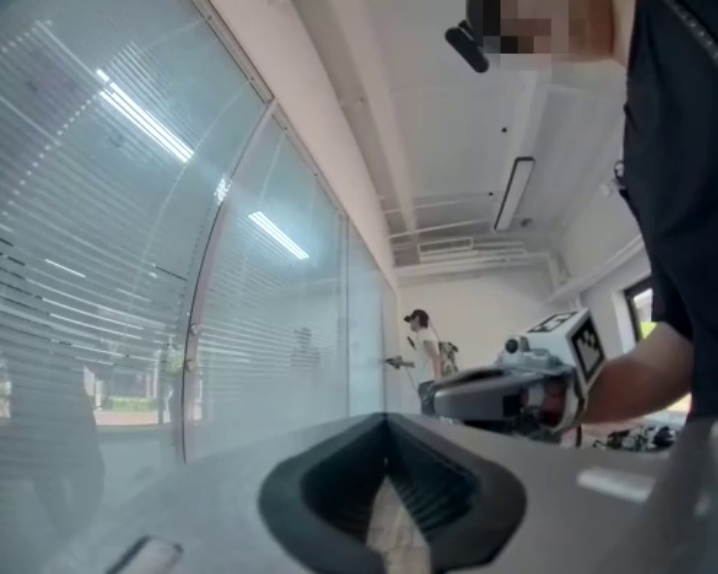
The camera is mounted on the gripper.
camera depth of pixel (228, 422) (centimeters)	55.1
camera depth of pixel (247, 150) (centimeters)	79.3
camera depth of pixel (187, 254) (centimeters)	54.1
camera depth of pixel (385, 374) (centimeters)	227.6
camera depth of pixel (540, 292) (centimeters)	306.5
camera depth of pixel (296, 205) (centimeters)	114.8
